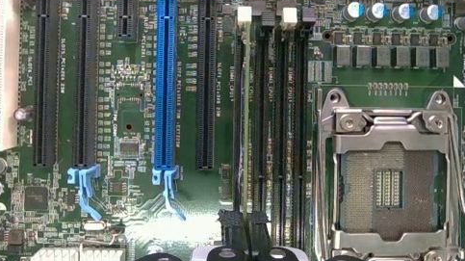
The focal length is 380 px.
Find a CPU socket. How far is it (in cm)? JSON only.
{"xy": [390, 184], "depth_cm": 19.7}
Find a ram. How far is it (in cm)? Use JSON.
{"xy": [240, 126], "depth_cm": 19.7}
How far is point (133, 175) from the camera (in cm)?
19.7
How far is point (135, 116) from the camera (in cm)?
19.8
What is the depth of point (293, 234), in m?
0.196
